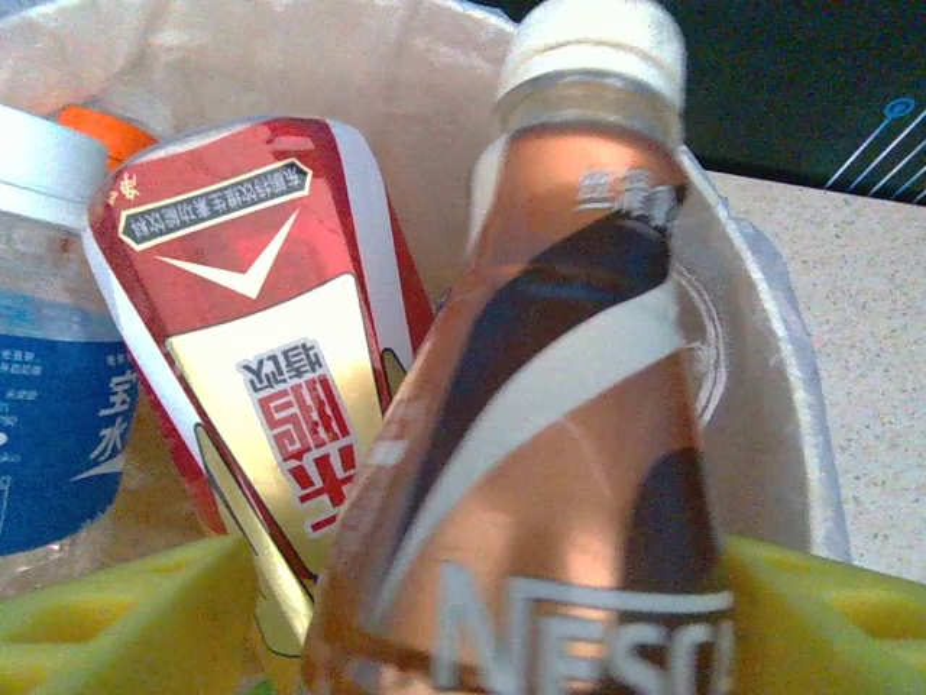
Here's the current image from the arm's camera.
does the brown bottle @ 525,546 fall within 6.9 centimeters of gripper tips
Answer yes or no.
yes
